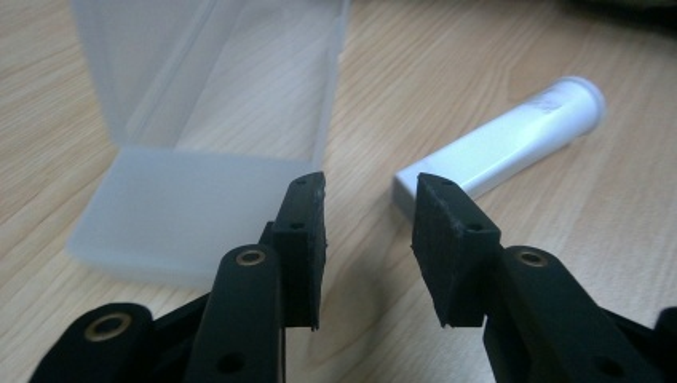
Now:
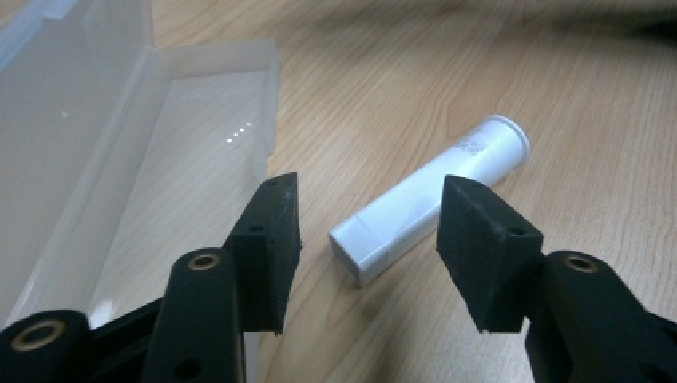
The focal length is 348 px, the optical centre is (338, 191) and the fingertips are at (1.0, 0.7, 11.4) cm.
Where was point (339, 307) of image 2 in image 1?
[395, 251]
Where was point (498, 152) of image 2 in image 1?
[570, 114]
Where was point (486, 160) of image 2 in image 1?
[557, 121]
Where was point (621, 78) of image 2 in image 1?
out of view
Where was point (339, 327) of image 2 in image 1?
[396, 270]
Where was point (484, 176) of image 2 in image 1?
[553, 137]
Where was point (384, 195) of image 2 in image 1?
[441, 150]
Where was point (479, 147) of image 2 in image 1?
[553, 106]
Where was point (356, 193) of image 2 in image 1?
[415, 145]
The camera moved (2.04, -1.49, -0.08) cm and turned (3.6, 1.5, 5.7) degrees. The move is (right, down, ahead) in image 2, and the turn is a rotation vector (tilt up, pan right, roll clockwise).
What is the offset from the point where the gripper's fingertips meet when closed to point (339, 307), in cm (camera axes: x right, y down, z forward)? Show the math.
Match in image 1: (395, 251)
Lens distortion: small
With the camera's turn undone = (395, 251) rotated by (-3.6, -1.5, -5.7) degrees = (393, 268)
Parallax in x = 393 - 339 = 54 px
Pixels from centre = 393 - 338 = 55 px
Depth = (focal length · move right - pixels from centre · move ahead) / parallax = (348 · 2.04 - 55 · (-0.08)) / 54 = (709.92 - (-4.4)) / 54 = 714.32 / 54 = 13.2 cm
Right of the camera = (x - centre x) · depth / focal length = (339 - 338) · 13.2 / 348 = 0.0 cm
Down from the camera = (y - centre y) · depth / focal length = (307 - 191) · 13.2 / 348 = 4.4 cm
From the fingertips = (right, down, depth) - fingertips = (0.0, 4.4, 13.2) - (1.0, 0.7, 11.4) = (-1.0, 3.7, 1.8) cm
Between the fingers? no
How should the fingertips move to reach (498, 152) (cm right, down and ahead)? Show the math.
Match in image 1: (570, 114)
Lens distortion: small
With the camera's turn undone = (570, 114) rotated by (-3.6, -1.5, -5.7) degrees = (547, 116)
Parallax in x = 547 - 498 = 49 px
Pixels from centre = 547 - 338 = 209 px
Depth = (focal length · move right - pixels from centre · move ahead) / parallax = (348 · 2.04 - 209 · (-0.08)) / 49 = (709.92 - (-16.72)) / 49 = 726.64 / 49 = 14.8 cm
Right of the camera = (x - centre x) · depth / focal length = (498 - 338) · 14.8 / 348 = 6.8 cm
Down from the camera = (y - centre y) · depth / focal length = (152 - 191) · 14.8 / 348 = -1.7 cm
From the fingertips = (right, down, depth) - fingertips = (6.8, -1.7, 14.8) - (1.0, 0.7, 11.4) = (5.8, -2.4, 3.4) cm
Between the fingers? no
